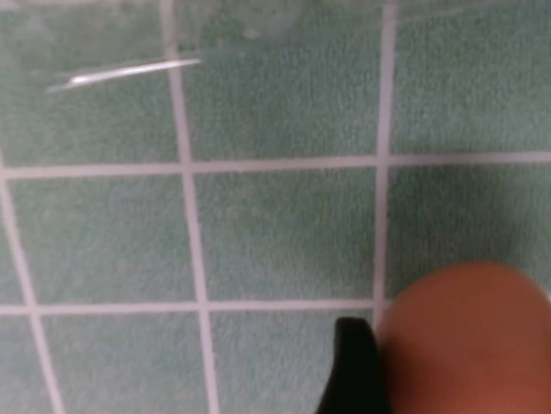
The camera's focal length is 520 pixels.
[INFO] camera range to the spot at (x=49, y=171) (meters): 0.13
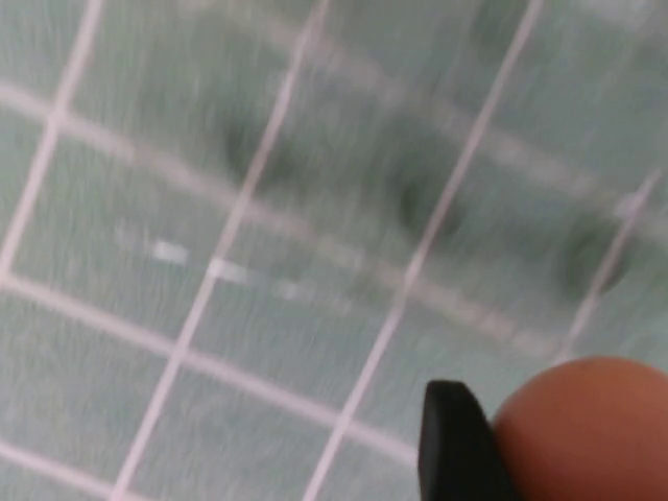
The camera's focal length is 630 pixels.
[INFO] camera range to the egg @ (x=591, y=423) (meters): 0.09
